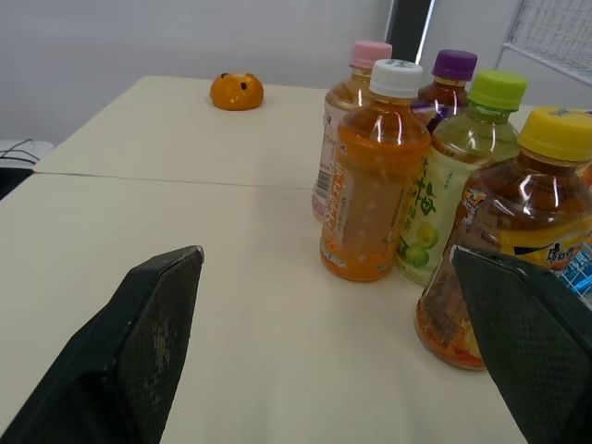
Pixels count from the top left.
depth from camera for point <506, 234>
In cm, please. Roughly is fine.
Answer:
I'd say 17 cm.
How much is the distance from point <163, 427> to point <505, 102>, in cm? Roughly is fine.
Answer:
It's about 23 cm.
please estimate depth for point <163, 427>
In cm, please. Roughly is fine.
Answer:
It's roughly 7 cm from the lens.
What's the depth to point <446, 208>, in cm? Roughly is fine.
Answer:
Roughly 24 cm from the viewpoint.
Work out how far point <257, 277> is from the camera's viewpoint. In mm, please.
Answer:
Estimated at 276 mm.
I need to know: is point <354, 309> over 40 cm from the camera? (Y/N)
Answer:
N
